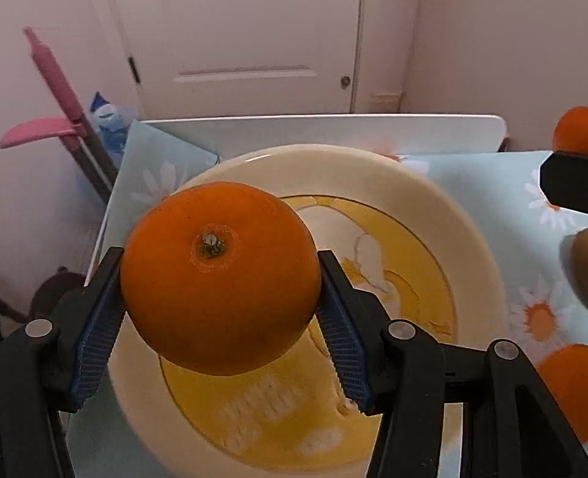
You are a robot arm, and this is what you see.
> How do point (260, 11) and point (126, 127) compare, which is closer to the camera?
Point (126, 127)
> Point (216, 415) from point (126, 127), distance?
70.0cm
> Compute the depth of point (216, 415) in camera coordinates.
17.1cm
> Which has the larger depth value, point (263, 317) or point (98, 423)?
Point (98, 423)
